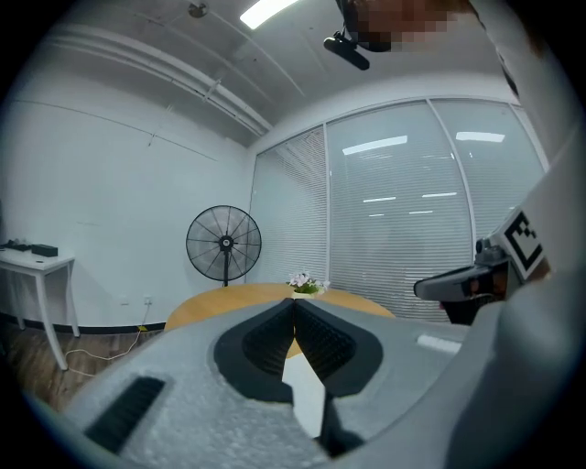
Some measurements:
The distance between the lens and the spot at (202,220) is 1244 mm.
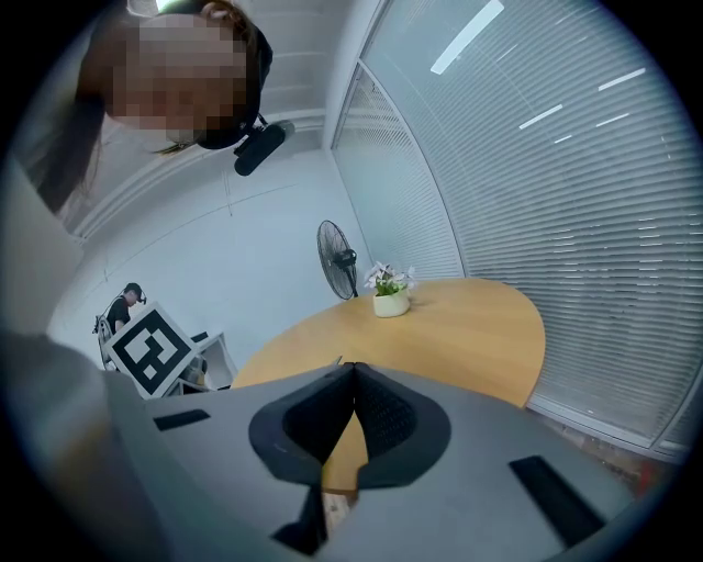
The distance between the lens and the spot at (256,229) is 1715 mm.
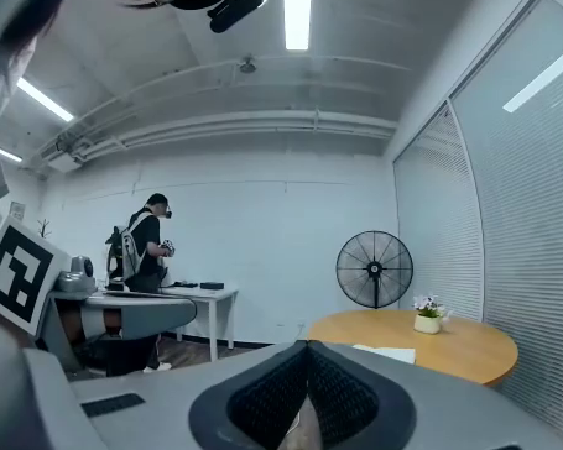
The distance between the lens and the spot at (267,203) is 2422 mm.
